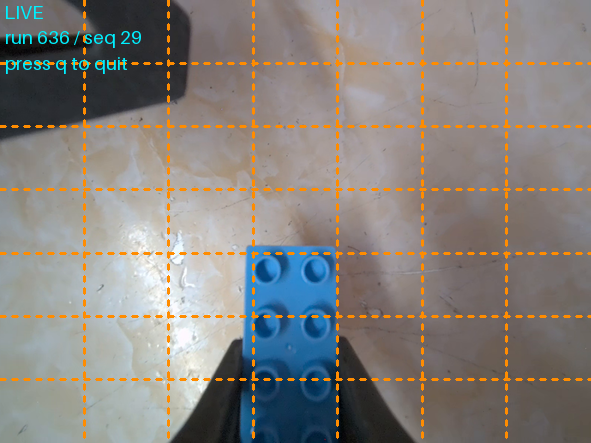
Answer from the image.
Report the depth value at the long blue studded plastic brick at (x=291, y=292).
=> about 84 mm
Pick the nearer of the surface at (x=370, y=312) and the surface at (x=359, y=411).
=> the surface at (x=359, y=411)
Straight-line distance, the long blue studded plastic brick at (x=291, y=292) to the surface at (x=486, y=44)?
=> about 194 mm
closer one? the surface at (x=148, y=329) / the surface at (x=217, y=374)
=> the surface at (x=217, y=374)
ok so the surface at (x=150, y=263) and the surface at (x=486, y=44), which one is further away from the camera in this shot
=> the surface at (x=486, y=44)
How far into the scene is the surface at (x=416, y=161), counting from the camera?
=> about 153 mm
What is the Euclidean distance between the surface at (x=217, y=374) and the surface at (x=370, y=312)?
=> about 97 mm
